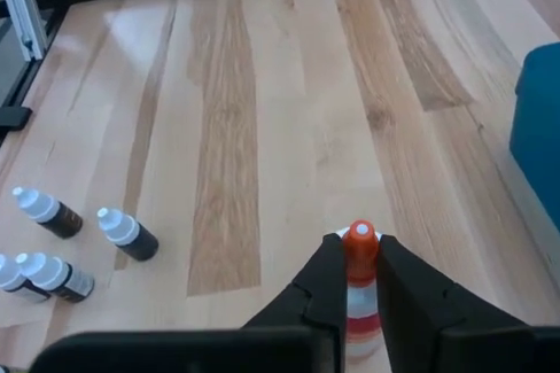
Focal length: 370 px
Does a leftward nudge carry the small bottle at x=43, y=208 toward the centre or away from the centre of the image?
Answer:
away from the centre
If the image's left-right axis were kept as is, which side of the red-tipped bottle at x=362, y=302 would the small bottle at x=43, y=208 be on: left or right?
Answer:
left
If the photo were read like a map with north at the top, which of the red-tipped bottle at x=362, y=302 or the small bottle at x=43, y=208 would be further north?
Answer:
the small bottle
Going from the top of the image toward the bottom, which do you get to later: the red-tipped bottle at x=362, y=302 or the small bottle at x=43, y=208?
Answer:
the red-tipped bottle
